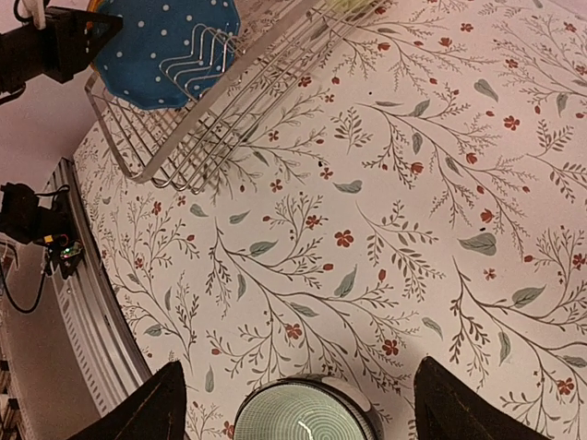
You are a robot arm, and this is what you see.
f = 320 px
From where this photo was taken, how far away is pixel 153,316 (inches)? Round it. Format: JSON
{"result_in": 14}
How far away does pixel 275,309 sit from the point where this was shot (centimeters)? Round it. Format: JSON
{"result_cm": 29}
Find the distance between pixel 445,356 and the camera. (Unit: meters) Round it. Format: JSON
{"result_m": 0.22}
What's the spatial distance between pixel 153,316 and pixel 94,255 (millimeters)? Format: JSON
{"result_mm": 180}
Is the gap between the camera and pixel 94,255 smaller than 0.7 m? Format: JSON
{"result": true}
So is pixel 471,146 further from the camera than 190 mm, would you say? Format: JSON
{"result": true}
